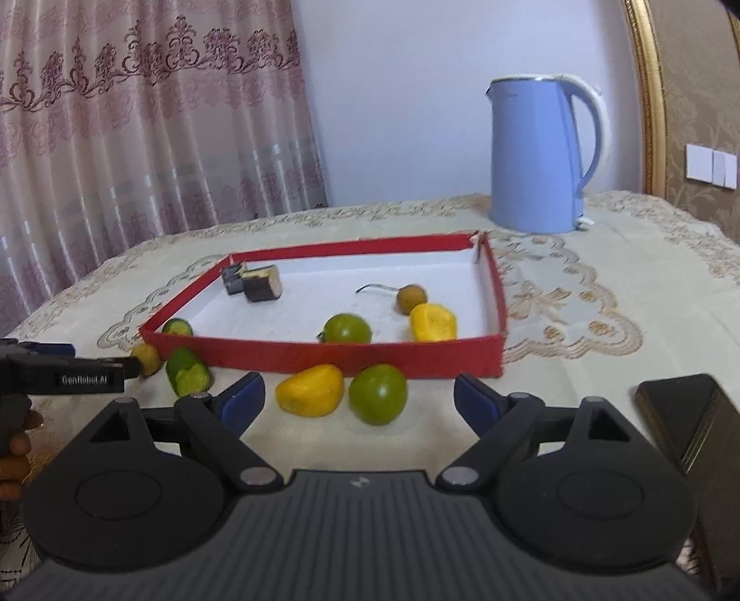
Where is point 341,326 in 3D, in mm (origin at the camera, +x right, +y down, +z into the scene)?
(-14, 22, 243)

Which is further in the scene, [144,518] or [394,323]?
[394,323]

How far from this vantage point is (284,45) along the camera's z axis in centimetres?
115.2

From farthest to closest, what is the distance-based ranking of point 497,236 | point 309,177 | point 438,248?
1. point 309,177
2. point 497,236
3. point 438,248

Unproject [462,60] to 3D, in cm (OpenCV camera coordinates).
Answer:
(34.5, -79.1, 93.4)

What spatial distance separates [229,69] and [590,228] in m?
1.253

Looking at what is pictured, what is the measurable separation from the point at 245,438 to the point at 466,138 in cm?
117.9

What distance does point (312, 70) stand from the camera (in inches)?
47.26

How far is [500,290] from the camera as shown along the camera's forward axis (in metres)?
0.249

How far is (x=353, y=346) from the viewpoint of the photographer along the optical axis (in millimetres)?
216

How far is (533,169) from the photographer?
41.1cm

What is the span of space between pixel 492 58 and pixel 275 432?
1195 millimetres

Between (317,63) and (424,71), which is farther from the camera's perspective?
(317,63)

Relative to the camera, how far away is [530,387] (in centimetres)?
19.6

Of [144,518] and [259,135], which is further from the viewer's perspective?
[259,135]

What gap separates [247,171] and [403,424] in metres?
1.222

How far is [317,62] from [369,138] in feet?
1.339

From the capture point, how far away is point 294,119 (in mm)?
1300

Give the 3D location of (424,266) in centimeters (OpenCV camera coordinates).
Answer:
(7.1, -3.2, 37.4)

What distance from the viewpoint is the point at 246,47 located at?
3.421 feet

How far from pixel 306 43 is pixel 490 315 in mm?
1416

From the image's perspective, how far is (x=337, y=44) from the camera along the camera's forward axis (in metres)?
1.095

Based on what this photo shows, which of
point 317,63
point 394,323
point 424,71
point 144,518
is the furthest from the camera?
point 317,63
